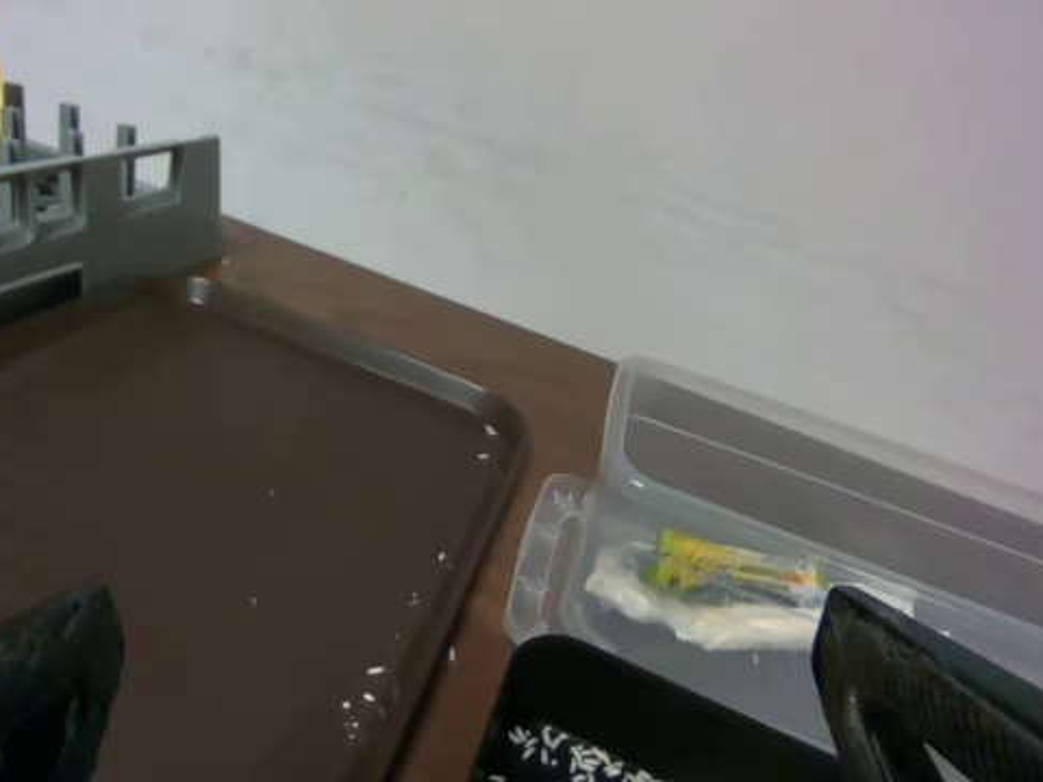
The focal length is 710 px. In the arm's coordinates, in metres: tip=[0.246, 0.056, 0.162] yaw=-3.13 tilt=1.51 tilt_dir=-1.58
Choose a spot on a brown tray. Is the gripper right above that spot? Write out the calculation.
Brown tray: at (164, 444)
Where the gripper would land: below the image
Error right in the image ~ -0.125 m
Error up in the image ~ 0.244 m
Image right, in the arm's axes = (cos(yaw), sin(yaw)) = (cos(-3.13), sin(-3.13)) = (-1.000, -0.012)
Image up, in the arm's axes = (-sin(yaw), cos(yaw)) = (0.012, -1.000)
Move = error right * image right + error up * image up = -0.125 * (-1.000, -0.012) + 0.244 * (0.012, -1.000) = (0.128, -0.242) m
Goal = tip + move = (0.246, 0.056) + (0.128, -0.242) = (0.374, -0.186) m
Distance to move = sqrt(0.128**2 + (-0.242)**2) = 0.274 m
Lined up (within 0.02 m)? 0.274 >= 0.02, so no
